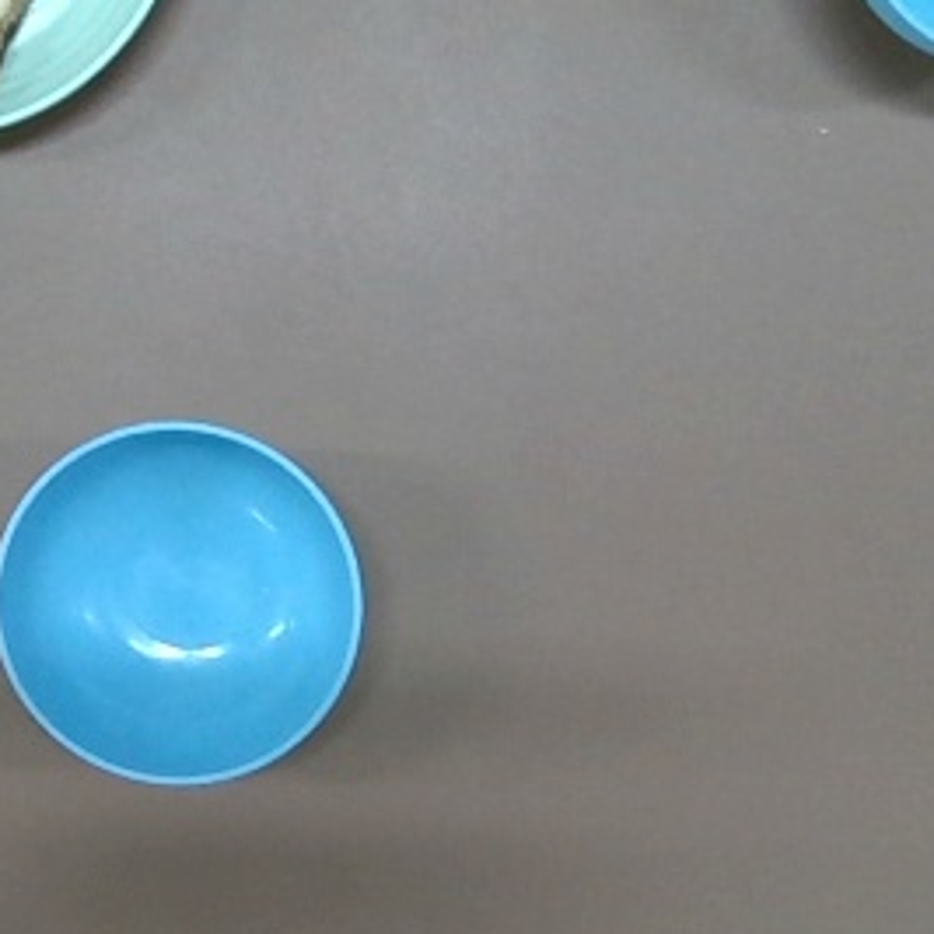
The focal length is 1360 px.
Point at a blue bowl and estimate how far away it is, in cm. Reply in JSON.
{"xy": [173, 578], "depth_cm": 53.5}
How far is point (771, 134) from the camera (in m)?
0.515
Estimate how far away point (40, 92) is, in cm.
49.2
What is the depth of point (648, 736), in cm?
55.4
